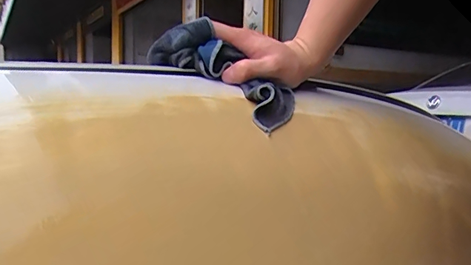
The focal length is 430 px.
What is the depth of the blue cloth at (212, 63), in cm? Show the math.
Opposite edges: (162, 35), (294, 112)
True size ~ 16.1 cm
Size in pixels = sqrt((294 - 162)**2 + (112 - 35)**2) = 153 px
Depth = focal length * true size / size in pixels = 430 * 16.1 / 153 = 45.2 cm
